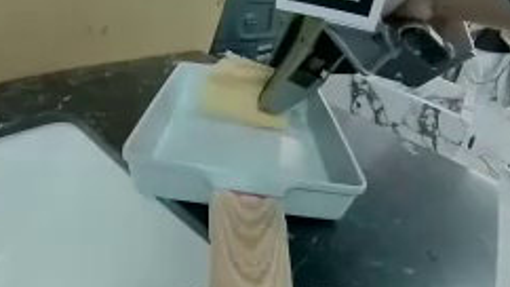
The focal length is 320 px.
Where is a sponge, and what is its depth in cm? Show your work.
Pixel: (232, 85)
Endpoints: (239, 121), (253, 61)
Apparent span = √((253 − 239)² + (121 − 61)²) = 62 px
Actual span ≈ 5.9 cm
Depth = focal length × actual span ÷ apparent span = 320 × 5.9 ÷ 62 = 30.5 cm
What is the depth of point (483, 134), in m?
2.946
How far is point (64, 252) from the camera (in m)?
0.178
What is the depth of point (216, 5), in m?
0.539
